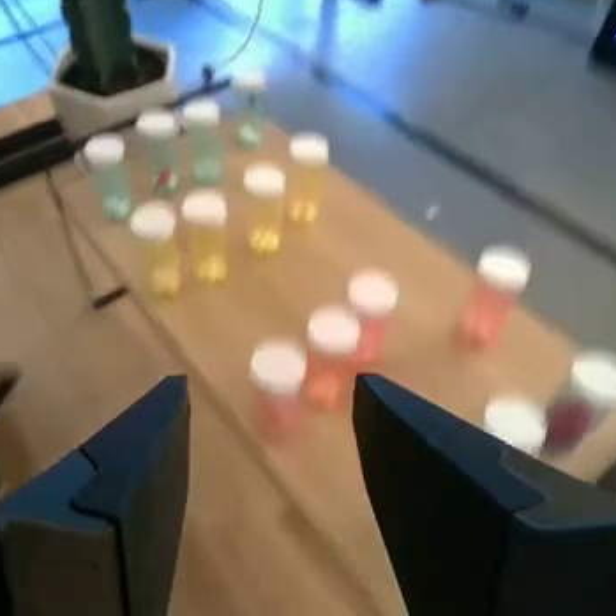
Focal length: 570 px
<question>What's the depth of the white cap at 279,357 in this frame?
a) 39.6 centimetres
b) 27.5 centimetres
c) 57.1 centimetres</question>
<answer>b</answer>
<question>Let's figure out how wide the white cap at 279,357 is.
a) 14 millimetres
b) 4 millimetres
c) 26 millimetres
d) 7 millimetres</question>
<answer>c</answer>
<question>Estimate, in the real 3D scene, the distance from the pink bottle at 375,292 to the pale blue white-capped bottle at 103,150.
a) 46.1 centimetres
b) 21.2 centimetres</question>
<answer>b</answer>
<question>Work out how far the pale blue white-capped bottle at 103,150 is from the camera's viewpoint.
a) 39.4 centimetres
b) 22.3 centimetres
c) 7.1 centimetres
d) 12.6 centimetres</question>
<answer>a</answer>
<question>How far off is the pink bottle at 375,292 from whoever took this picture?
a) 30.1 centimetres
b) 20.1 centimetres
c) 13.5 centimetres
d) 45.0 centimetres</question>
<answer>a</answer>
